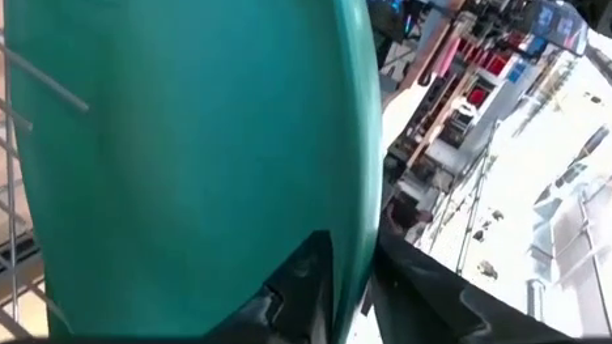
the surface at (160, 77) z distance from camera = 161 millimetres.
the surface at (267, 34)/the surface at (171, 232) farther from lens = The surface at (171, 232).
the surface at (134, 161) distance to camera = 181 millimetres.
measured depth of the surface at (467, 192) = 5241 millimetres.
the surface at (429, 233) depth = 5352 millimetres.
depth reading for the surface at (130, 110) = 176 millimetres.
